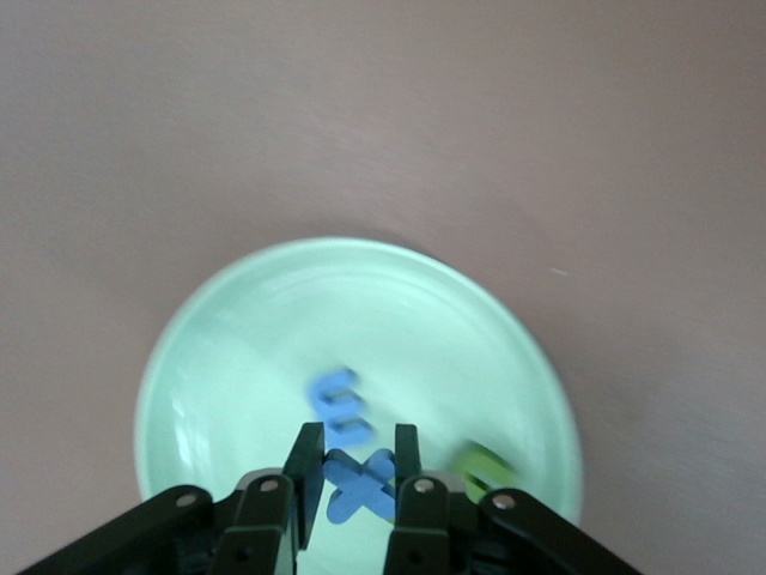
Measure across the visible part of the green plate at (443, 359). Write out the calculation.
True span: about 18.2 cm
Edges: (150, 361), (559, 385)
Span in pixels = sqrt((559 - 150)^2 + (385 - 361)^2) = 410 px
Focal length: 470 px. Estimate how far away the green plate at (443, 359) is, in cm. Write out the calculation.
Depth = focal length * true span / span in pixels = 470 * 18.2 / 410 = 20.9 cm
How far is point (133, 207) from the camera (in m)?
0.240
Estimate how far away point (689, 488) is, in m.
0.206
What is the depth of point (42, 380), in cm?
25.5
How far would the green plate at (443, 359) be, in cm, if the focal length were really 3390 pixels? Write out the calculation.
Depth = focal length * true span / span in pixels = 3390 * 18.2 / 410 = 150.5 cm
